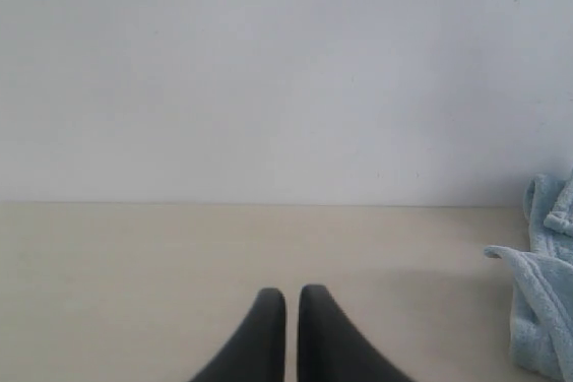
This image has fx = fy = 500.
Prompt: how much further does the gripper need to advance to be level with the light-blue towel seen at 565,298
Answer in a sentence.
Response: Along where the gripper points, the separation between its tips and the light-blue towel seen at 565,298 is 9.6 inches.

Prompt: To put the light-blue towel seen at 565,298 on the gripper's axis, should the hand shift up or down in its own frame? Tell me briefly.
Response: You'd move down.

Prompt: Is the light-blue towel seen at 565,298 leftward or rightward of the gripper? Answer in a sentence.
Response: To grasp the light-blue towel seen at 565,298, the jaws have to slide right.

